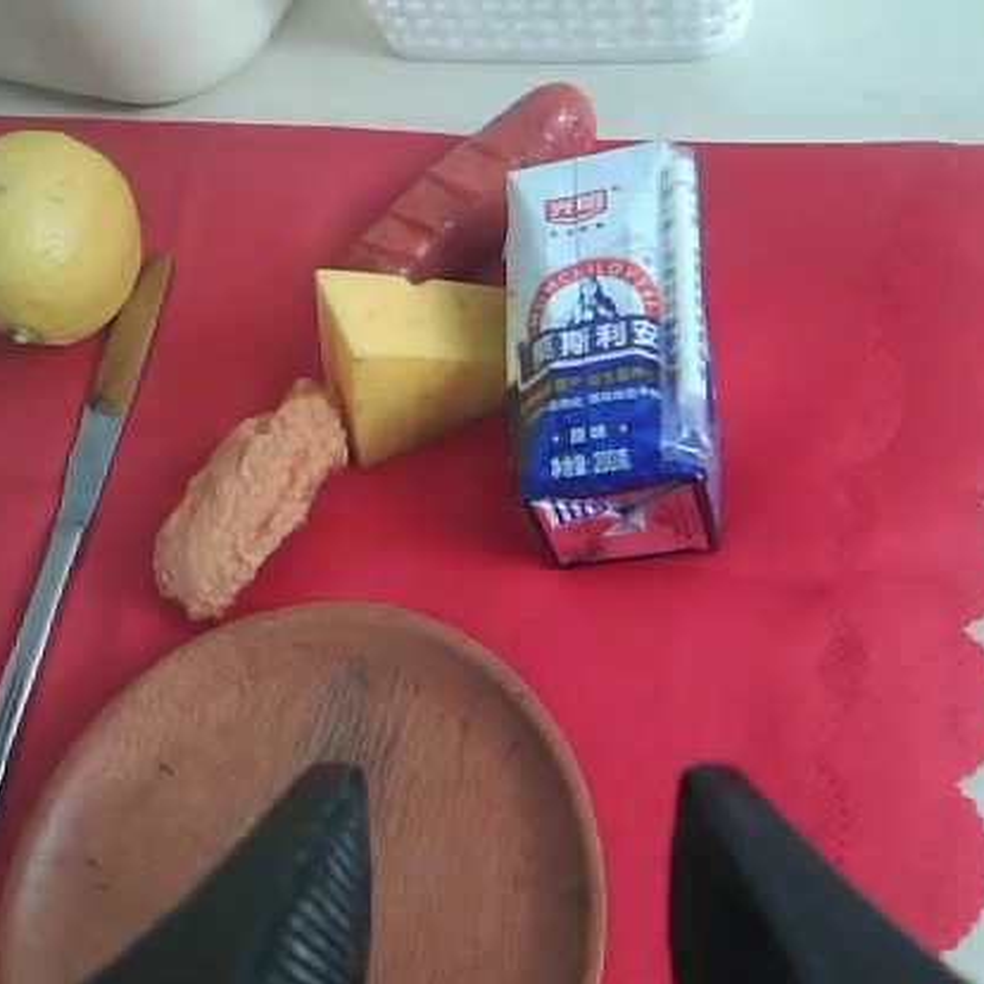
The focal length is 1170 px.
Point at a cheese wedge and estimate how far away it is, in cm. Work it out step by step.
Pixel: (412, 355)
Edge pixels: (411, 284), (411, 448)
Apparent size = 448 - 284 = 164 px
Actual size: about 4.6 cm
Distance = focal length * actual size / apparent size = 1170 * 4.6 / 164 = 32.8 cm
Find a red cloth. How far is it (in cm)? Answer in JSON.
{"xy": [882, 291], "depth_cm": 31.9}
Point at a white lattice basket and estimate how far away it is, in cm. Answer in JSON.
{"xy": [628, 46], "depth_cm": 38.3}
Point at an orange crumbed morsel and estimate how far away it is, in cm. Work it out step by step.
Pixel: (248, 500)
Edge pixels: (164, 594), (329, 404)
Apparent size = sqrt((329 - 164)^2 + (594 - 404)^2) = 252 px
Actual size: about 6.8 cm
Distance = focal length * actual size / apparent size = 1170 * 6.8 / 252 = 31.6 cm
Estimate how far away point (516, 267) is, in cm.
30.4
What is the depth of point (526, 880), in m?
0.268
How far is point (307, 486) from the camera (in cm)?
31.7
